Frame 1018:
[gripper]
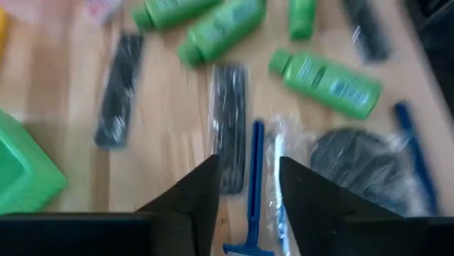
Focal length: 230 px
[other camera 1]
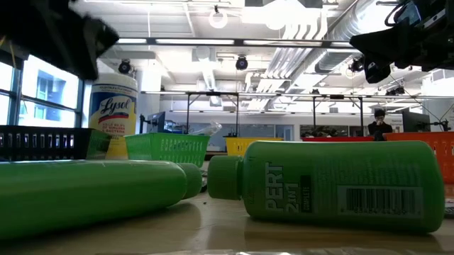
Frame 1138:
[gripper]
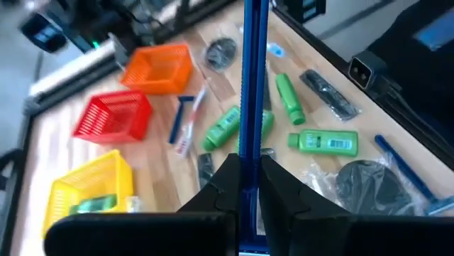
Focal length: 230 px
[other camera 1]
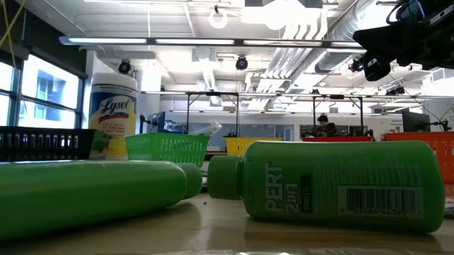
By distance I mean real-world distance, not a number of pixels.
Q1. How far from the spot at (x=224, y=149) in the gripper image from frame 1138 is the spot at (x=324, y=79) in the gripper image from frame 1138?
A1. 8.7 inches

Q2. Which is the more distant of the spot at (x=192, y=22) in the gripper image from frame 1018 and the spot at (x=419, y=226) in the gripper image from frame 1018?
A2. the spot at (x=192, y=22) in the gripper image from frame 1018

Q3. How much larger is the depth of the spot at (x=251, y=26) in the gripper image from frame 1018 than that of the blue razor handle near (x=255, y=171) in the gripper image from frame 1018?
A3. 1.2 inches

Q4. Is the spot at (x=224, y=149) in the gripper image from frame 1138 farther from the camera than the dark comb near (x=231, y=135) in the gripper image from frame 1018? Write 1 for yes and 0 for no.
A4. 1

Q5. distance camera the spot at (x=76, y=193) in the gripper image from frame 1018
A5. 7.6 inches

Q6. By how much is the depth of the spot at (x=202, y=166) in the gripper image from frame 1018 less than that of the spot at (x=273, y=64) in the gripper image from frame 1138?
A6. 15.3 inches

